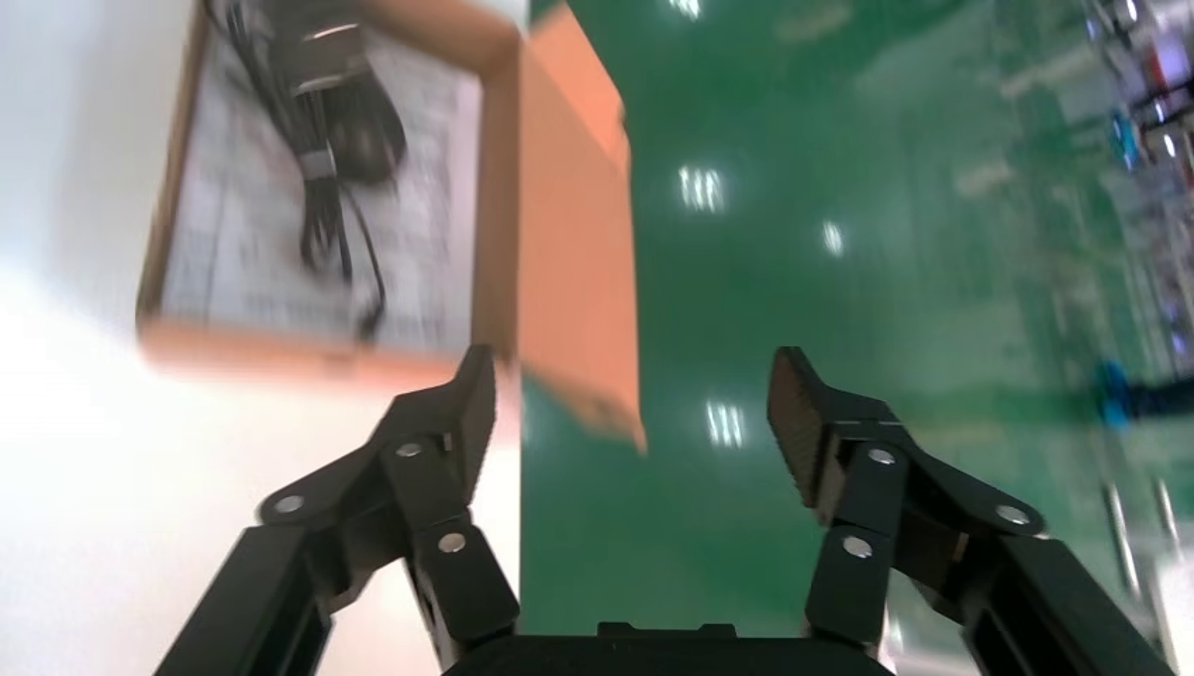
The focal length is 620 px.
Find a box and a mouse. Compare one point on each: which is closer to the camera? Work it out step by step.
Box: at (554, 266), depth ≈ 40.9 cm
Mouse: at (366, 133), depth ≈ 36.9 cm
Comparison: 36.9 < 40.9
Closer: mouse
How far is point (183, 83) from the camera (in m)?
0.33
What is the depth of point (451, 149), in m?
0.40
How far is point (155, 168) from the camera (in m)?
0.31
